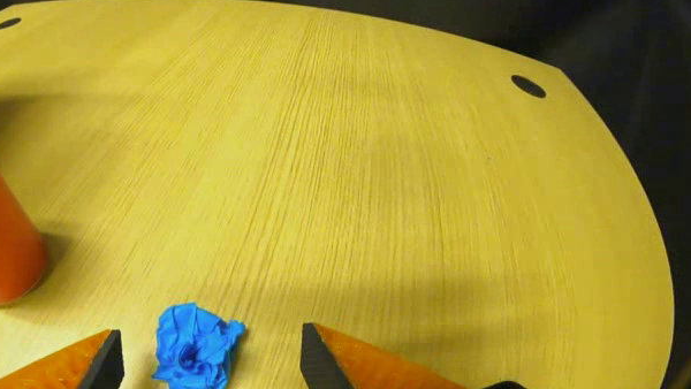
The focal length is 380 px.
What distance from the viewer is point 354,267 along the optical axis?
0.222 m

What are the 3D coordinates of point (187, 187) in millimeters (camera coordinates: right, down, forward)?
(-106, -7, 240)

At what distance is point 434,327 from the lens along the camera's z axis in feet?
0.661

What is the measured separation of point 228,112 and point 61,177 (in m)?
0.155

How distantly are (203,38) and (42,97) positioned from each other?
8.77 inches

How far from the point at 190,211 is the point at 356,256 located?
0.109 m

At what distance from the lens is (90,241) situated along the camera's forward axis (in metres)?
0.189

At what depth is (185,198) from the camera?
0.763ft

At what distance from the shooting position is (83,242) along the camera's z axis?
0.187 m

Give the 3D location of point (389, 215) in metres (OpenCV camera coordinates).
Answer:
(0.031, 0.016, 0.258)

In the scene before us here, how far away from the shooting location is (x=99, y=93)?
0.307 metres

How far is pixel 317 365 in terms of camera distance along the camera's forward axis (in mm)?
134

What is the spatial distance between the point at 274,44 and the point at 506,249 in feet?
1.201

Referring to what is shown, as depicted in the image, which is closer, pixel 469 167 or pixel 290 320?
pixel 290 320

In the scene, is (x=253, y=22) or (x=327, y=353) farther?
(x=253, y=22)

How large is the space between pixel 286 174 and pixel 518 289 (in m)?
0.192

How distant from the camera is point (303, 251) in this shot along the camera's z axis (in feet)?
0.730

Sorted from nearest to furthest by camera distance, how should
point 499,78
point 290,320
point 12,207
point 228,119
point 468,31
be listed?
point 12,207 → point 290,320 → point 228,119 → point 499,78 → point 468,31

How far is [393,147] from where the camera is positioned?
1.031 ft

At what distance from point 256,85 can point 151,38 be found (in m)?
0.205

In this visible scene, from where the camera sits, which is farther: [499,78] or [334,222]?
[499,78]

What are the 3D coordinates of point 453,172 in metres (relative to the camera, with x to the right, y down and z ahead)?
(0.091, -0.021, 0.308)

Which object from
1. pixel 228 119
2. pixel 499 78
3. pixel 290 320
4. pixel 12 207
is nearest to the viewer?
pixel 12 207
